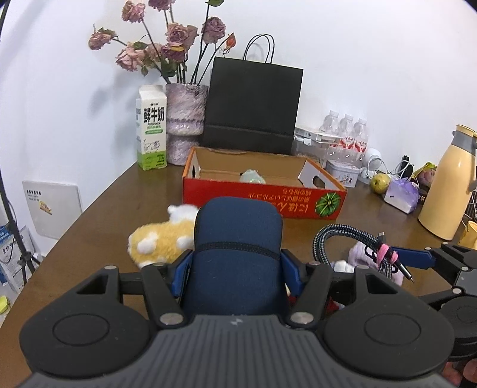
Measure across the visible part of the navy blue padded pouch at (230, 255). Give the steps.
Physical size: about 5.5 cm
Opposite edges: (192, 256), (280, 255)
Apparent size = sqrt((280 - 192)^2 + (256 - 255)^2) = 88 px
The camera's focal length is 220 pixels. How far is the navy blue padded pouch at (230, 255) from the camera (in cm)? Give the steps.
Depth = focal length * physical size / apparent size = 220 * 5.5 / 88 = 13.8 cm
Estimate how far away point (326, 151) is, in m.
0.642
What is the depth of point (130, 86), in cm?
62.6
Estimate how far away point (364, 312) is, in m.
0.056
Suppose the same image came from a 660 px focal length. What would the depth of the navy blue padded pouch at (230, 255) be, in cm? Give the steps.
Depth = focal length * physical size / apparent size = 660 * 5.5 / 88 = 41.2 cm
